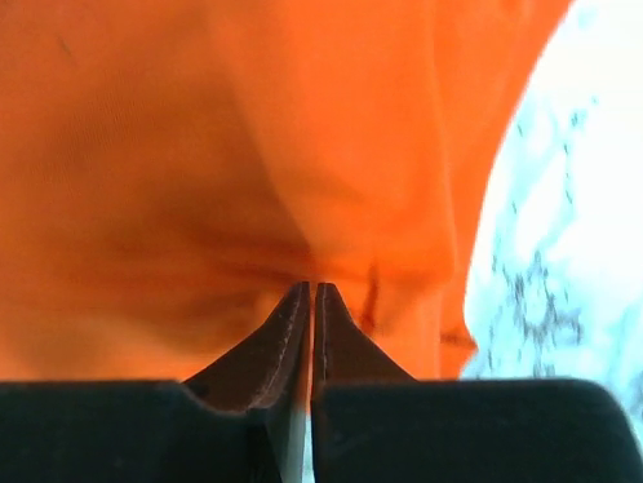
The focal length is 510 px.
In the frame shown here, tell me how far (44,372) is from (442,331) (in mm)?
138

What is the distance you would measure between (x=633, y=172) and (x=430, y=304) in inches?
4.65

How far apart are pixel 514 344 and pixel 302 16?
19.2 centimetres

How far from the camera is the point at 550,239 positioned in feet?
0.712

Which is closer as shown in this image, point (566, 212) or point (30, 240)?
point (30, 240)

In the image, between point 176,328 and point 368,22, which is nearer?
point 368,22

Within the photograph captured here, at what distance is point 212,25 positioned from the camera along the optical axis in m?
0.113

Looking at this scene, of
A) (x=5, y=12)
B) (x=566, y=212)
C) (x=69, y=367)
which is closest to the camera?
(x=5, y=12)

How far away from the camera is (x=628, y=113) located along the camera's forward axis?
0.642 feet

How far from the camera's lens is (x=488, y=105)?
160mm

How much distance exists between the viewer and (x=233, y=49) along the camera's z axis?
0.117 meters

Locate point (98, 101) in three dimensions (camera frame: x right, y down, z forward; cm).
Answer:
(-5.0, -3.1, 11.3)

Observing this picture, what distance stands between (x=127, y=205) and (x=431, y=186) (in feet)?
0.292

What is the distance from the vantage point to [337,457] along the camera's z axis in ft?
0.104

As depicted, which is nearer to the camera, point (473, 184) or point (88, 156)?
point (88, 156)

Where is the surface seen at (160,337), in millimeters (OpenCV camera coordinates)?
(-47, 28, 149)

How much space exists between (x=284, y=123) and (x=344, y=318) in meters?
0.053

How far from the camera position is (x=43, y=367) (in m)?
0.139

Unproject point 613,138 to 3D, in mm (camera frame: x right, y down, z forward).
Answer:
(119, -42, 200)

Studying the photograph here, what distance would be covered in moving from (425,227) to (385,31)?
62 mm

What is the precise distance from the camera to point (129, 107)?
116 millimetres

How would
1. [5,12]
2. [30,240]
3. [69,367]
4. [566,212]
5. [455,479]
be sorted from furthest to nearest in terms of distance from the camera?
[566,212], [69,367], [30,240], [5,12], [455,479]

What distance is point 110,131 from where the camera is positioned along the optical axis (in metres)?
0.117
